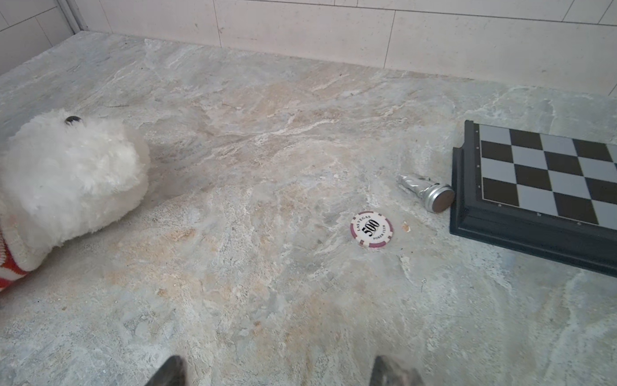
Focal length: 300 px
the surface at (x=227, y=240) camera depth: 0.293 meters.
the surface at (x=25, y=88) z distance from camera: 0.490 meters.
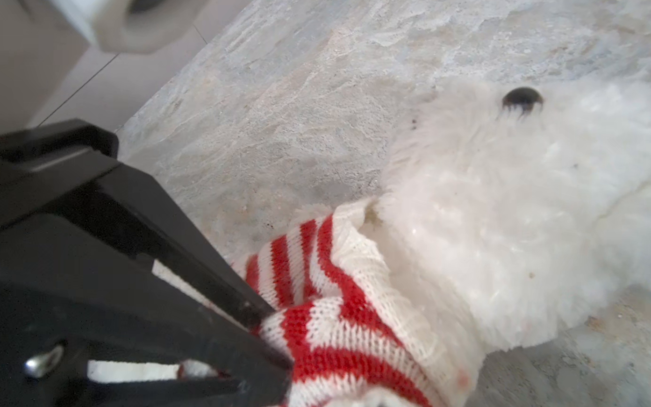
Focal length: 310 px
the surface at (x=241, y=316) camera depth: 0.104 meters.
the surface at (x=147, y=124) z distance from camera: 0.467 meters.
